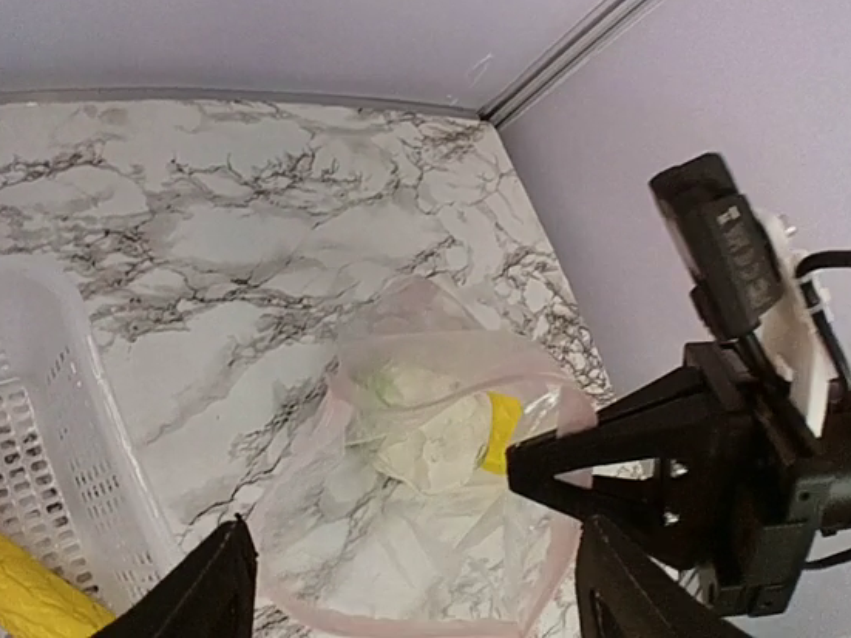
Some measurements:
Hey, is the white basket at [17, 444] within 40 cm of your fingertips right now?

yes

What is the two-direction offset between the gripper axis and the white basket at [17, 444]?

left by 25.1 cm; down by 11.5 cm

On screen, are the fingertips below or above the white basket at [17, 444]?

below

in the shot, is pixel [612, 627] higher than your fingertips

no

